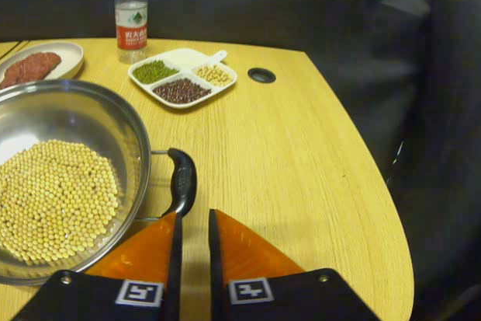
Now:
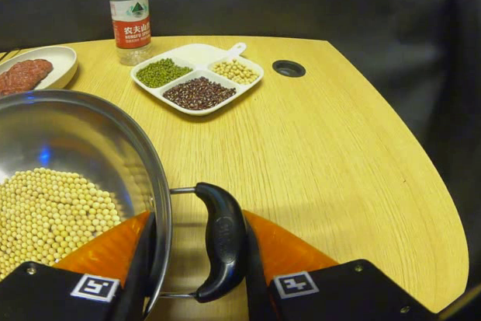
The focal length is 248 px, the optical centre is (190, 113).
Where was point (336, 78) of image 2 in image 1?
[302, 86]
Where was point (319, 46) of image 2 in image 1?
[293, 56]
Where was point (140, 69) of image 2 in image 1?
[135, 68]
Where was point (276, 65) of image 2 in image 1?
[251, 72]
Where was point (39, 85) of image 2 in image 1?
[50, 75]
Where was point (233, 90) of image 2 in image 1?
[209, 90]
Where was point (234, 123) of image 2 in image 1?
[206, 117]
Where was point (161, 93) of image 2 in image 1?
[151, 89]
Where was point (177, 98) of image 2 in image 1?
[163, 93]
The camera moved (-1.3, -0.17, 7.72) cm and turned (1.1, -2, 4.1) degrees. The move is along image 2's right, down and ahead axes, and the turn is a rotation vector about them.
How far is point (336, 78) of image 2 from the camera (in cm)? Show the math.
Same point in image 1: (302, 86)
Lens distortion: too large to triangulate
Depth ≈ 33.8 cm
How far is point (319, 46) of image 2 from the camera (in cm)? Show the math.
Same point in image 1: (293, 56)
Lens distortion: too large to triangulate
Depth ≈ 43.7 cm
